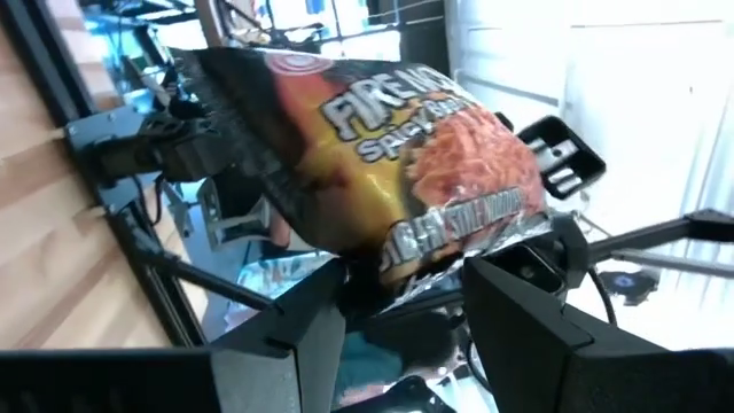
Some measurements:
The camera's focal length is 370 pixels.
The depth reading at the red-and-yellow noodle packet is 4.0 inches.
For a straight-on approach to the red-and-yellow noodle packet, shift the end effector 0.1 inches to the left and 1.2 inches up.
